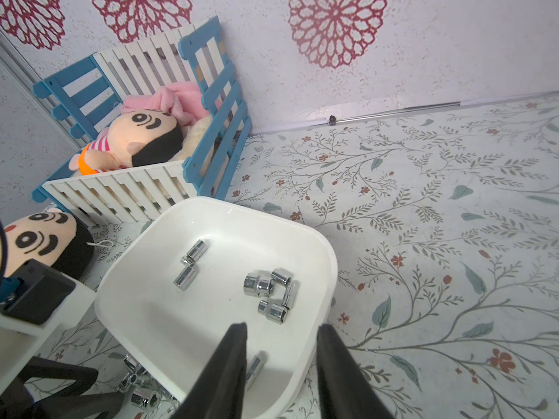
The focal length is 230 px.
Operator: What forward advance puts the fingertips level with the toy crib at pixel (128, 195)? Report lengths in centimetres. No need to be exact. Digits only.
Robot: 29
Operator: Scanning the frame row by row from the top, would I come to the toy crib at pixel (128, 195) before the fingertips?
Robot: yes
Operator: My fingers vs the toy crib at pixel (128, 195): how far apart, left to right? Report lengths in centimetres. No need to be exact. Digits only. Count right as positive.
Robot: -25
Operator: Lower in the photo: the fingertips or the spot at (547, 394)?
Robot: the spot at (547, 394)
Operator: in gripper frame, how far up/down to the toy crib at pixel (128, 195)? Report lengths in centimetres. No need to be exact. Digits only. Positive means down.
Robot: 7
